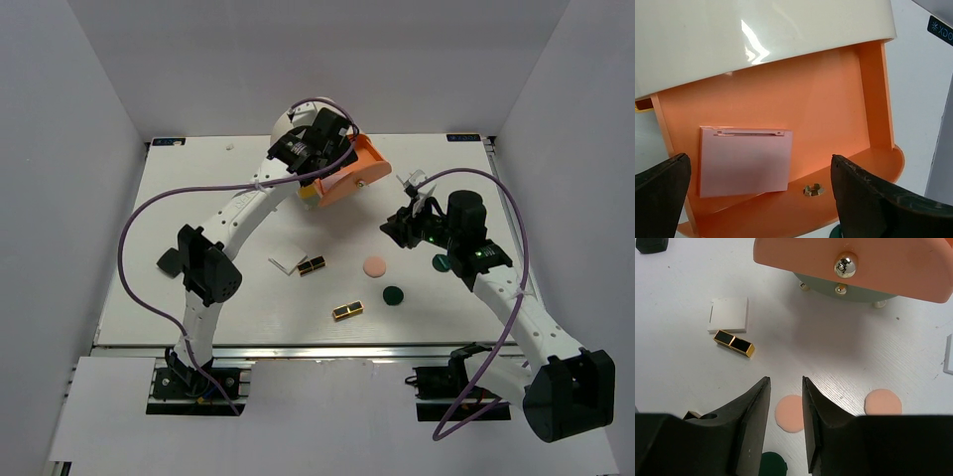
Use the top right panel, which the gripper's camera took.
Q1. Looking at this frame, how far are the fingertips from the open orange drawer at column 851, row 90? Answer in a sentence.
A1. The straight-line distance between the gripper tips and the open orange drawer at column 851, row 90 is 5.3 in.

